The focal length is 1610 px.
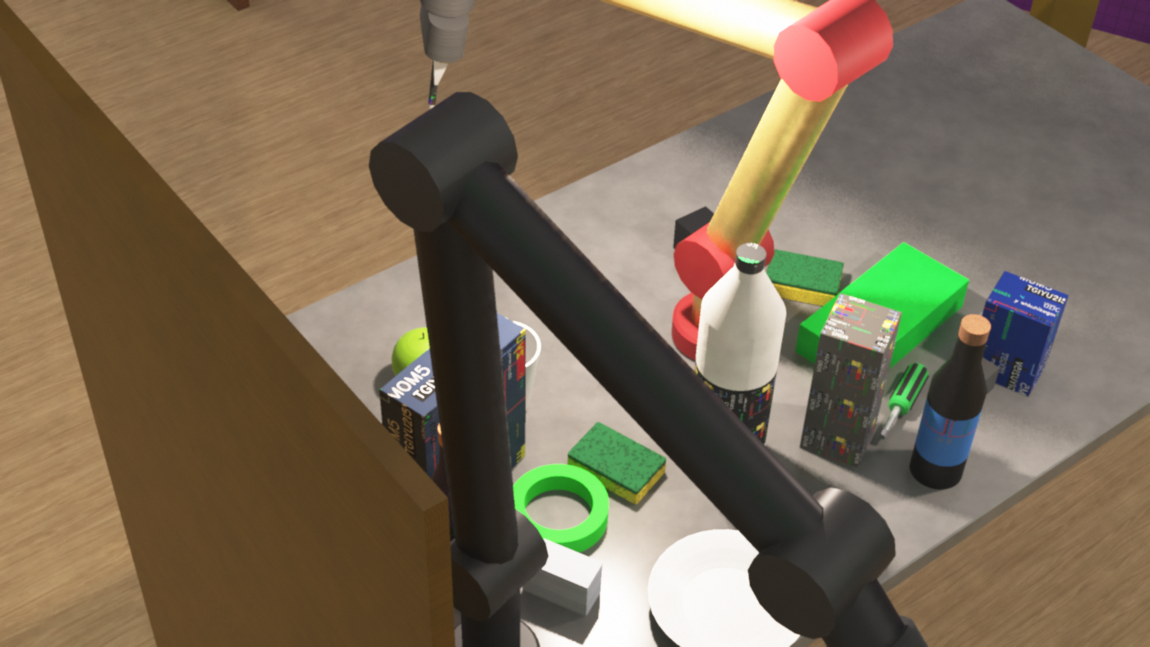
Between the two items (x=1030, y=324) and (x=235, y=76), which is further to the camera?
(x=235, y=76)

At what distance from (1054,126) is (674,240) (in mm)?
624

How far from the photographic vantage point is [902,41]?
8.020ft

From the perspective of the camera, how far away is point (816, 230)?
2.126 metres

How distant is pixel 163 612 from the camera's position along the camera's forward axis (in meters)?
2.071

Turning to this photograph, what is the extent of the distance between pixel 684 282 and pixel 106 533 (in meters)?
1.477

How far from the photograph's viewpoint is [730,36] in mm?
1653

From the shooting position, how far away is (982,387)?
1715 millimetres

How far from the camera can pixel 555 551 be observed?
65.91 inches

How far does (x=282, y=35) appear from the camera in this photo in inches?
159.32

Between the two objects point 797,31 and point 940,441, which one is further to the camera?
point 940,441

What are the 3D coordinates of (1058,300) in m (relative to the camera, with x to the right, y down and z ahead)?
(0.560, -0.026, 1.865)

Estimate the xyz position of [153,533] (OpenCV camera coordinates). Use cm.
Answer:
(-49.9, 24.8, 190.2)

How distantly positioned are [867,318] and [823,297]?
0.893 feet

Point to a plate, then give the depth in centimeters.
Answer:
(711, 594), 169.5 centimeters

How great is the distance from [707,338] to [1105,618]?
1491 mm

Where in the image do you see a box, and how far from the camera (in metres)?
[1021,329], 1.860 metres

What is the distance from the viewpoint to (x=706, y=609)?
168.1 centimetres

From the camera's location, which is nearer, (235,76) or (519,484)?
(519,484)
